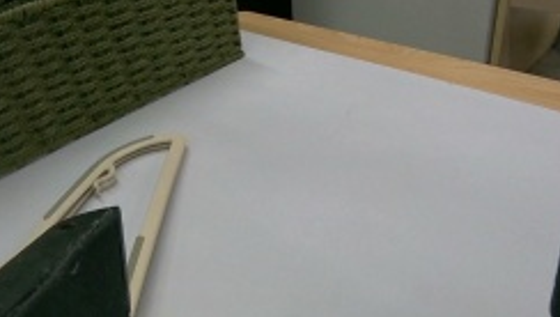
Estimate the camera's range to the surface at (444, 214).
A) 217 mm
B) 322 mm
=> B)
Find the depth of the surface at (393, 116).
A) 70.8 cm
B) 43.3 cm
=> B)
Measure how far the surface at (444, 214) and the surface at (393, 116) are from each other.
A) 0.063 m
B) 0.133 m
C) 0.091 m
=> B)
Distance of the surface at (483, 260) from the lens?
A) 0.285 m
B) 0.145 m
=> A)
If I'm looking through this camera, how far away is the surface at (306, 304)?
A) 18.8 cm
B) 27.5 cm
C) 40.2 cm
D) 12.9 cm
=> B)
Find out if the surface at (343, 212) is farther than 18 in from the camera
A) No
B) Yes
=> A)
